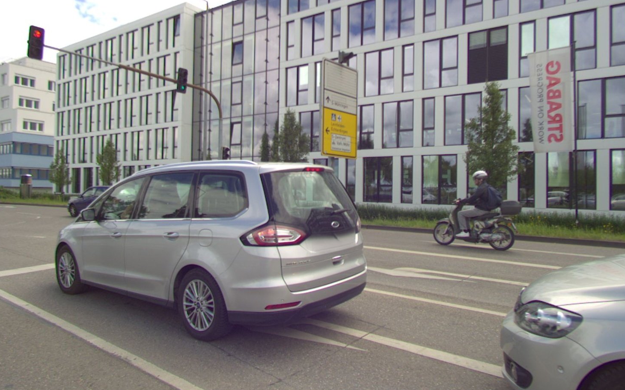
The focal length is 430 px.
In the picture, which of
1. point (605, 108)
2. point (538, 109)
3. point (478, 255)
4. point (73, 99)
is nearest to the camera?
point (478, 255)

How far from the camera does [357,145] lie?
17.0 meters

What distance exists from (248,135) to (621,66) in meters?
30.3

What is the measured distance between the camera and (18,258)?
8417 millimetres

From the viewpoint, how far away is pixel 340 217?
421cm

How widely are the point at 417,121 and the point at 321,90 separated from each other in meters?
13.2

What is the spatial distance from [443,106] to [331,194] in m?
23.8

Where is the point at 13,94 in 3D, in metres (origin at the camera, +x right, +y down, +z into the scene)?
(-46.14, -15.05, 63.38)

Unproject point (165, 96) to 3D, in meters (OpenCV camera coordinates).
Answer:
(-14.43, -9.44, 41.08)

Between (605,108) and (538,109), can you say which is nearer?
(538,109)

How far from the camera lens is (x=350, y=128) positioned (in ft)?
54.9

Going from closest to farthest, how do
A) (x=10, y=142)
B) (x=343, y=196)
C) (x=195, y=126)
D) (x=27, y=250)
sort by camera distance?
(x=343, y=196) → (x=27, y=250) → (x=195, y=126) → (x=10, y=142)

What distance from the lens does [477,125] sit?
19.4 metres

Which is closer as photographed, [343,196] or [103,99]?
[343,196]

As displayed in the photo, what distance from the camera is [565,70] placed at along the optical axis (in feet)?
55.9

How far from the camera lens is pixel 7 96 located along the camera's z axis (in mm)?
64275

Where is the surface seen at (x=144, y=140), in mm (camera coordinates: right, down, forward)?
(-17103, -5375, 42522)

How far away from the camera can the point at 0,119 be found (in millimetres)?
65588

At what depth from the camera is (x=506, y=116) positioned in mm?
19165

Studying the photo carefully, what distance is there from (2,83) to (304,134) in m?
65.0

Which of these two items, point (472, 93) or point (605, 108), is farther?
point (472, 93)

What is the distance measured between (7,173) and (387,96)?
200 ft

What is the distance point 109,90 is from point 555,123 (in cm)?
4399
